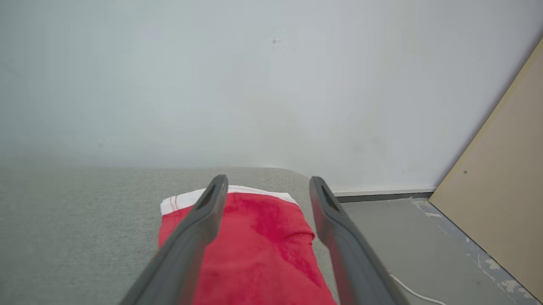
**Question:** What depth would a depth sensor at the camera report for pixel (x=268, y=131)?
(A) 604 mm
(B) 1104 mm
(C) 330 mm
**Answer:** A

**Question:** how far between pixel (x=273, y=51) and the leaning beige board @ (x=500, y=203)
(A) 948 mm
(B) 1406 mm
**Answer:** A

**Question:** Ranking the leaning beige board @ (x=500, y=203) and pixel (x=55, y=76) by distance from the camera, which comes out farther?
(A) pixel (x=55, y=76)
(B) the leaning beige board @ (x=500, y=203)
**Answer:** B

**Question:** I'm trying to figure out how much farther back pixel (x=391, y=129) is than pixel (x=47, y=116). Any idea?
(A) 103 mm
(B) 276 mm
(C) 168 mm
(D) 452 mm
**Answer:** B

